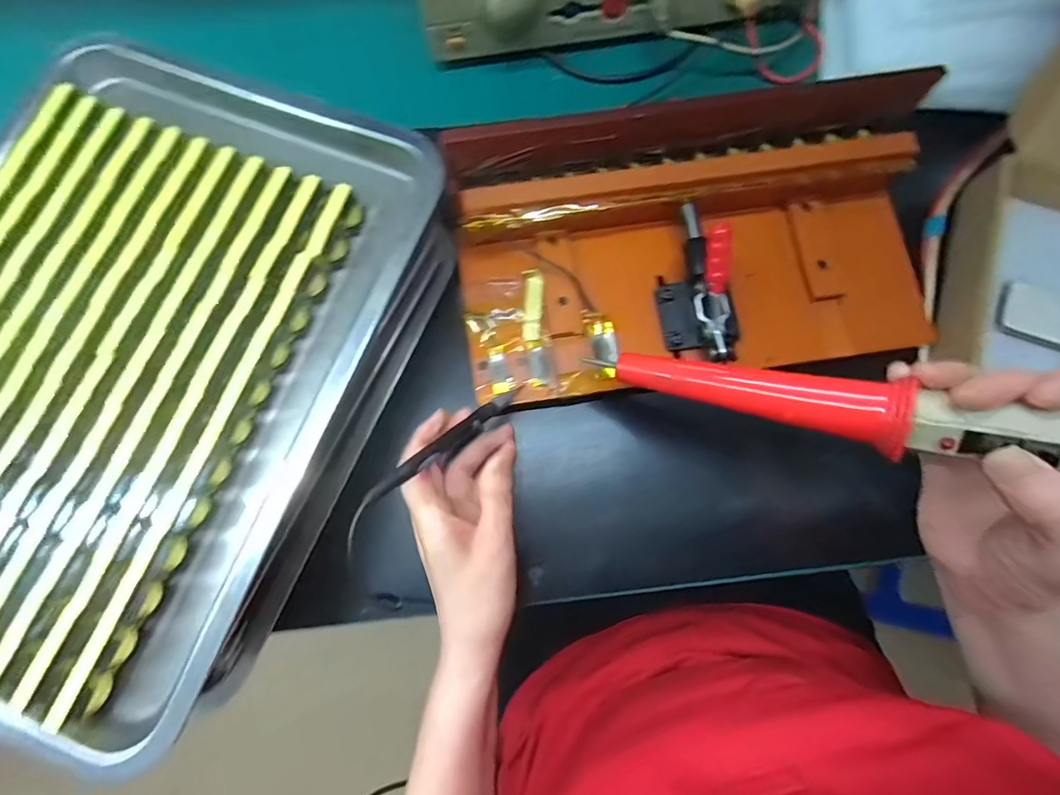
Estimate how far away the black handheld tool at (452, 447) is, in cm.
28.8
